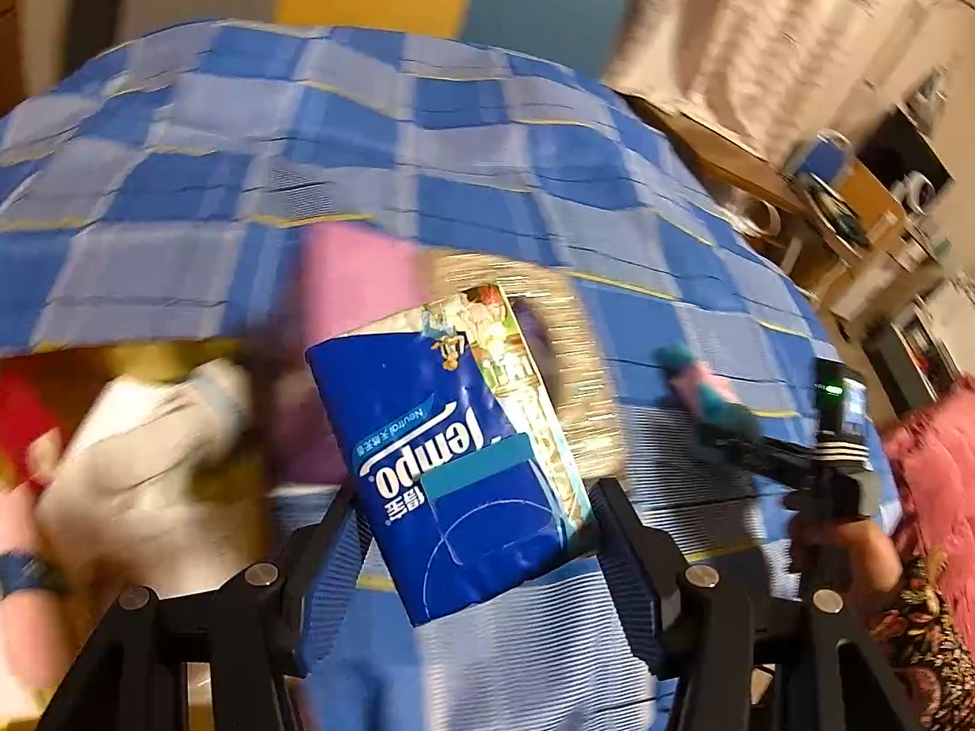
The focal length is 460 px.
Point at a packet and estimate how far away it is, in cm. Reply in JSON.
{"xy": [471, 496], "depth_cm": 10.1}
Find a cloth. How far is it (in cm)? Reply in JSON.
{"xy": [149, 198], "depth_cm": 35.1}
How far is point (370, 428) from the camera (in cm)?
10.5
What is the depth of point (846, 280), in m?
1.66
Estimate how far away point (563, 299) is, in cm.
28.7
